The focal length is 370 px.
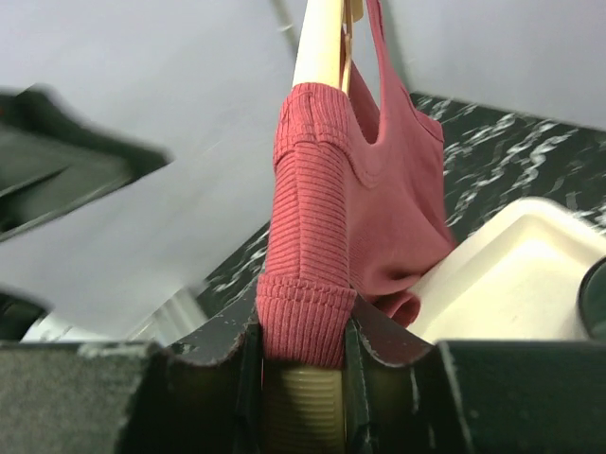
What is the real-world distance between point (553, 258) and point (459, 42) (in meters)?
0.621

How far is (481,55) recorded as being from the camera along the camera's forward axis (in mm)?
728

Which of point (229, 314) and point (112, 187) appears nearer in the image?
point (229, 314)

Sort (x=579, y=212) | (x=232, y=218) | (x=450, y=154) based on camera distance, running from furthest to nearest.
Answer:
(x=232, y=218) > (x=450, y=154) > (x=579, y=212)

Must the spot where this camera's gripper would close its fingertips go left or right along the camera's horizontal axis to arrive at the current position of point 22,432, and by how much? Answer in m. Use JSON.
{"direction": "left", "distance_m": 0.021}

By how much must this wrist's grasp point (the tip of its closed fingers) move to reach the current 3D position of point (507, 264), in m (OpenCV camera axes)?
(0.164, 0.008, 0.150)

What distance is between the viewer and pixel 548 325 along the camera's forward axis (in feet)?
0.877

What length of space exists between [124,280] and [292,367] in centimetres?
74.7

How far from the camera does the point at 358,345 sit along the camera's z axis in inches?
3.14

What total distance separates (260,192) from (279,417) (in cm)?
76.6

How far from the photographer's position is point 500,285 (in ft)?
0.966

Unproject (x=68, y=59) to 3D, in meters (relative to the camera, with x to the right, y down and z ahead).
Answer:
(-0.353, -0.255, 0.543)

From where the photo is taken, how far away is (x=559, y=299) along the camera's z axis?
0.899ft

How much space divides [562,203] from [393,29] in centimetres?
53.1

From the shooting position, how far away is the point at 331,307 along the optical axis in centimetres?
8.9

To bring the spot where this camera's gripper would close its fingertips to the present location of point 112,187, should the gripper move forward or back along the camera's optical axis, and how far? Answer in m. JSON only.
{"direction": "forward", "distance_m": 0.075}

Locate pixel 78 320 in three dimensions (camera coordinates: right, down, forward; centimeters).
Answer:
(-44.8, 17.5, 71.8)

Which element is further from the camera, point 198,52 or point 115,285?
point 115,285

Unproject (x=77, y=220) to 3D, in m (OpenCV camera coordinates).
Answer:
(-0.402, -0.018, 0.643)

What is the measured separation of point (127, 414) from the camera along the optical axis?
1.36 inches

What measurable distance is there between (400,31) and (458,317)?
763mm

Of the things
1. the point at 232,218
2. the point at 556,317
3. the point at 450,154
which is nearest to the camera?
the point at 556,317

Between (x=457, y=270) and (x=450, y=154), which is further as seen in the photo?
(x=450, y=154)

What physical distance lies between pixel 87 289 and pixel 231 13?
57.6 centimetres

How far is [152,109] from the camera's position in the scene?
0.639 m

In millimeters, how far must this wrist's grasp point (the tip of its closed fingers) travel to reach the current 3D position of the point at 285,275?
61

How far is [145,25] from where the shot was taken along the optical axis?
580 mm
